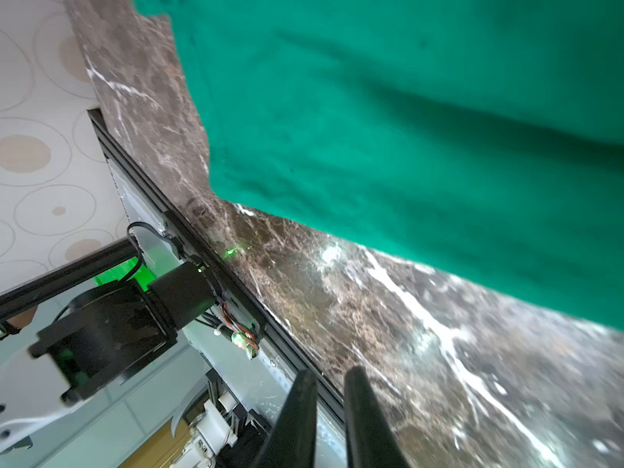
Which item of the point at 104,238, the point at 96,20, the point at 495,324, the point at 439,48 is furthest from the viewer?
the point at 104,238

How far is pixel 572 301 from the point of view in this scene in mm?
86

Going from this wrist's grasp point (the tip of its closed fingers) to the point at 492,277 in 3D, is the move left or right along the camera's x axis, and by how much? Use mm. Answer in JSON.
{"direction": "right", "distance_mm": 65}

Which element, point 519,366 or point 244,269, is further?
point 244,269

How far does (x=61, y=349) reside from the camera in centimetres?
24.2

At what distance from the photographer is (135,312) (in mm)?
275

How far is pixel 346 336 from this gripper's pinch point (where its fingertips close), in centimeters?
11.5

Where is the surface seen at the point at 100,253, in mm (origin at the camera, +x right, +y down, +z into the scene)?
(-446, 38, 588)

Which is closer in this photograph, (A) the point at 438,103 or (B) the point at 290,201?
(A) the point at 438,103

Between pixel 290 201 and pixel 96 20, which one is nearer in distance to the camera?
pixel 290 201

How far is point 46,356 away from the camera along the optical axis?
235mm

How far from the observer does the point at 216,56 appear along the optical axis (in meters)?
0.149

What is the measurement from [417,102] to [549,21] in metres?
0.038

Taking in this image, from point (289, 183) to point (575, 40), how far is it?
12.7 centimetres

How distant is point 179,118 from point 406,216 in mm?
213

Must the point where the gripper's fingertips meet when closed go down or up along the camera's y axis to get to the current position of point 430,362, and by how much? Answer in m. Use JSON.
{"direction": "down", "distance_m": 0.022}

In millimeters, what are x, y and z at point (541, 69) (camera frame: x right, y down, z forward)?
(65, -43, 69)

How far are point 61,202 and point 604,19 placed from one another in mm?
655

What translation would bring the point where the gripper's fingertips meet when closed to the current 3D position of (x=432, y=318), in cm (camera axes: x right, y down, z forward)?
(5.8, -0.8, 4.2)

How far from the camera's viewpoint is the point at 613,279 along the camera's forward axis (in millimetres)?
76

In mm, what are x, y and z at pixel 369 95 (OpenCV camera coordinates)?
(23, -50, 100)

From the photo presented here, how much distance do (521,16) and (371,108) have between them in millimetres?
49

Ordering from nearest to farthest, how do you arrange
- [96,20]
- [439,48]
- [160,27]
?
[439,48], [160,27], [96,20]

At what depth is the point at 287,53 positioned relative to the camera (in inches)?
4.51

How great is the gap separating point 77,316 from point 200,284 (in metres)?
0.107

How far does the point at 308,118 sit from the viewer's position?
122 millimetres

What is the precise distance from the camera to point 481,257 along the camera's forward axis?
0.327 feet
